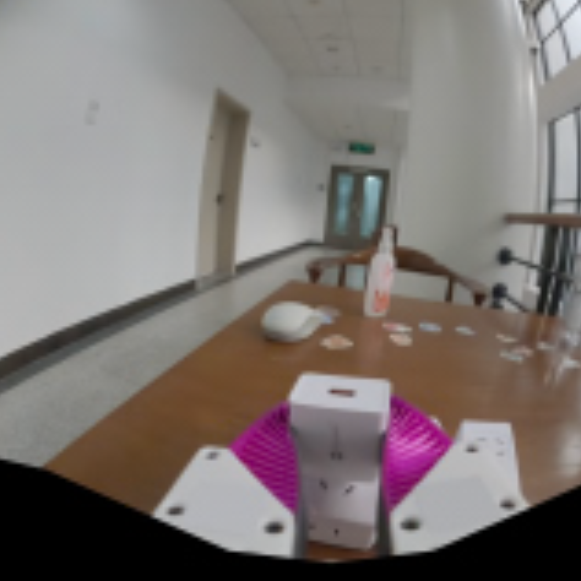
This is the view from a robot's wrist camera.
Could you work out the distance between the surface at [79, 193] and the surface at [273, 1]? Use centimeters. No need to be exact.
273 centimeters

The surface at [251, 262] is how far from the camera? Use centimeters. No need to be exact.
447 centimeters

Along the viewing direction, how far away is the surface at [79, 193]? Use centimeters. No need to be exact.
159 centimeters

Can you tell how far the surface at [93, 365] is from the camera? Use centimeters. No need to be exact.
152 centimeters

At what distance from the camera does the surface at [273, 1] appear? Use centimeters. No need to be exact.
232 centimeters

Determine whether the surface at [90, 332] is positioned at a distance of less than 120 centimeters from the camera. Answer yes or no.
no

